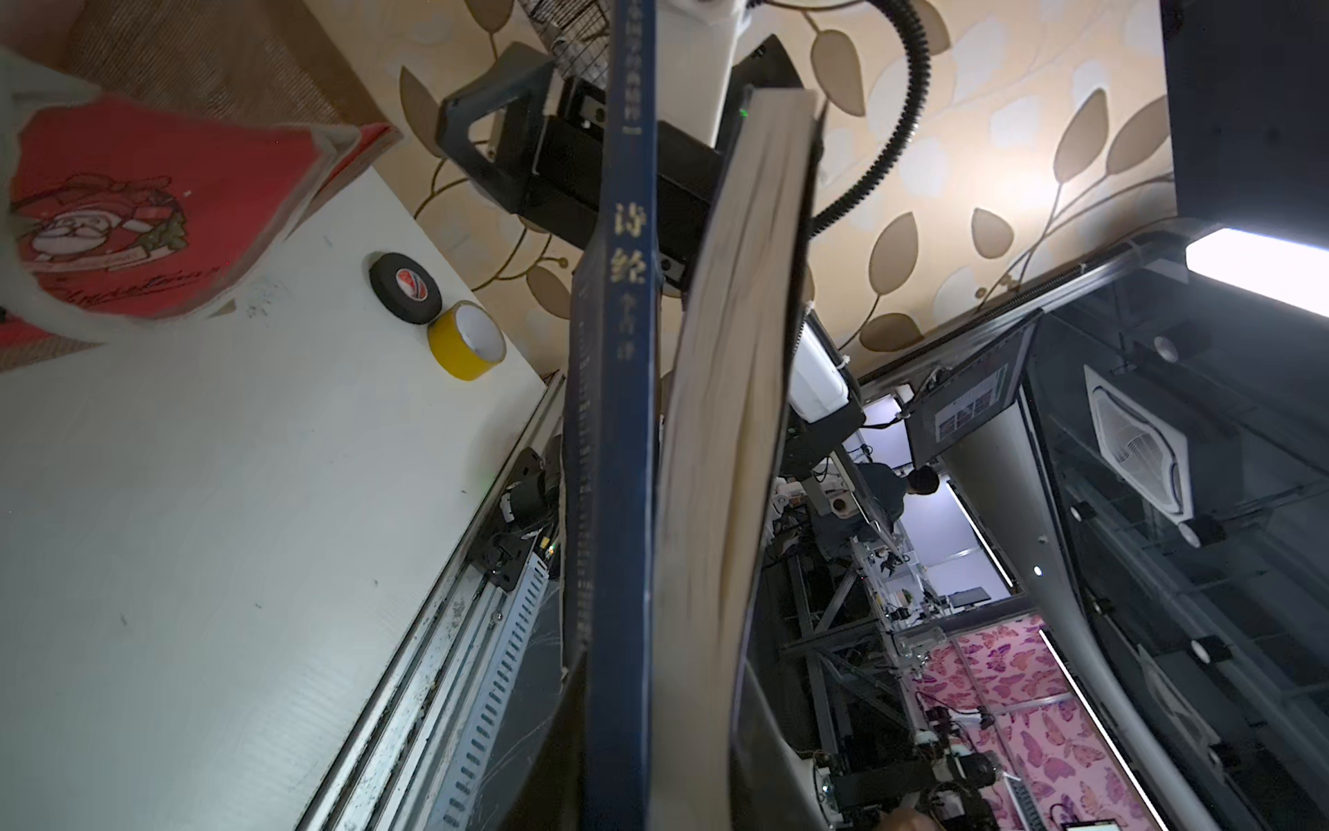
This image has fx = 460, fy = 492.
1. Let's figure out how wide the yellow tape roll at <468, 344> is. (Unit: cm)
Around 9.0 cm.
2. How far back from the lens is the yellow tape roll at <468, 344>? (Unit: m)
Around 0.591 m.
